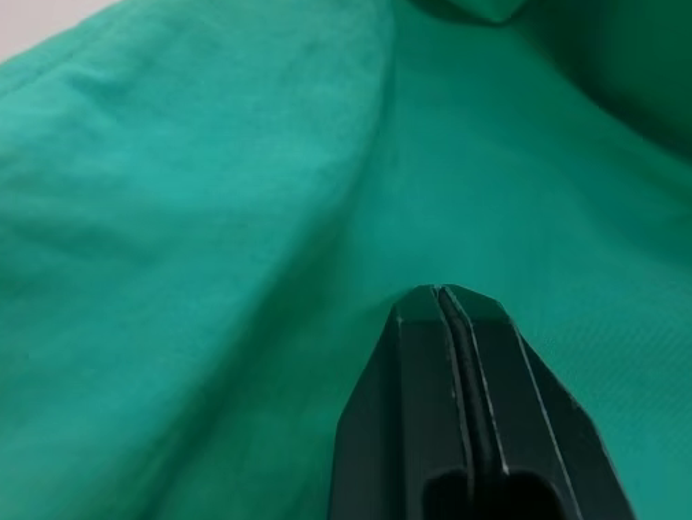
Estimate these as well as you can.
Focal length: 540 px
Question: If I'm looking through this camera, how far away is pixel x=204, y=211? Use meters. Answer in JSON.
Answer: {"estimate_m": 0.075}

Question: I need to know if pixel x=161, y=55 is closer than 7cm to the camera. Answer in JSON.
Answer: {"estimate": false}

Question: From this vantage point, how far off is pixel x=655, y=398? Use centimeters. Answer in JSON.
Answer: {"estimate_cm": 8.9}

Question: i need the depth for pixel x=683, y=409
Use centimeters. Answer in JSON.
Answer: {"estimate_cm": 8.8}

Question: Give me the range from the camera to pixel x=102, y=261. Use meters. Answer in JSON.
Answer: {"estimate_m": 0.069}

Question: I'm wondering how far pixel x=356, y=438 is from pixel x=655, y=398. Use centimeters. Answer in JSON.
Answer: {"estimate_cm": 5.9}

